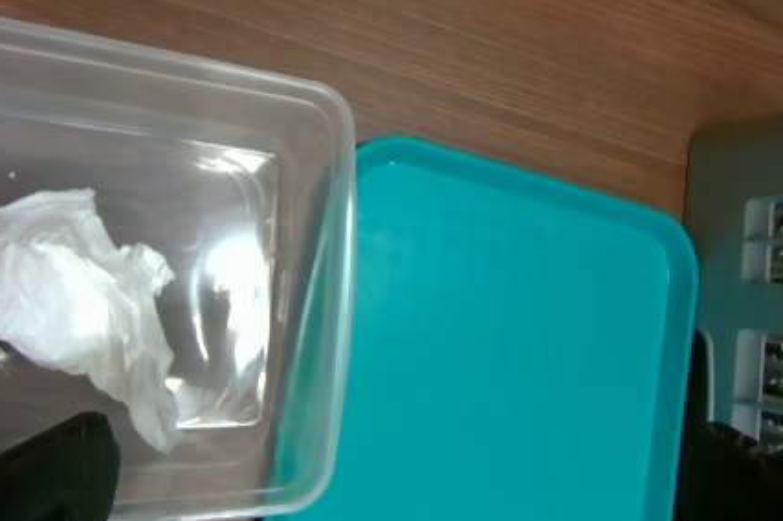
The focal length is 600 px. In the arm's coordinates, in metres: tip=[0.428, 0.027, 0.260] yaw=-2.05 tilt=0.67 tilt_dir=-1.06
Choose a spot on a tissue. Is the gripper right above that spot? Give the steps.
Tissue: at (37, 277)
Going straight down, the gripper lands at: (216, 332)
Gap right in the picture ≈ -0.082 m
Gap up in the picture ≈ 0.030 m
Picture right, in the arm's axes = (cos(yaw), sin(yaw)) = (cos(-2.05), sin(-2.05)) = (-0.461, -0.887)
Picture up, in the arm's axes = (-sin(yaw), cos(yaw)) = (0.887, -0.461)
Move = gap right × picture right + gap up × picture up = -0.082 × (-0.461, -0.887) + 0.030 × (0.887, -0.461) = (0.064, 0.059) m
Goal = tip + move = (0.428, 0.027) + (0.064, 0.059) = (0.492, 0.086) m
Length of the move = √(0.064² + 0.059²) = 0.087 m
Lined up (within 0.02 m)? 0.087 ≥ 0.02, so no
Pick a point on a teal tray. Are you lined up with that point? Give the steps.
Teal tray: at (525, 312)
Going straight down, the gripper lands at: (216, 332)
Gap right in the picture ≈ 0.207 m
Gap up in the picture ≈ 0.009 m
Picture right, in the arm's axes = (cos(yaw), sin(yaw)) = (cos(-2.05), sin(-2.05)) = (-0.461, -0.887)
Picture up, in the arm's axes = (-sin(yaw), cos(yaw)) = (0.887, -0.461)
Move = gap right × picture right + gap up × picture up = 0.207 × (-0.461, -0.887) + 0.009 × (0.887, -0.461) = (-0.087, -0.188) m
Goal = tip + move = (0.428, 0.027) + (-0.087, -0.188) = (0.341, -0.161) m
Length of the move = √((-0.087)² + (-0.188)²) = 0.207 m
Lined up (within 0.02 m)? 0.207 ≥ 0.02, so no
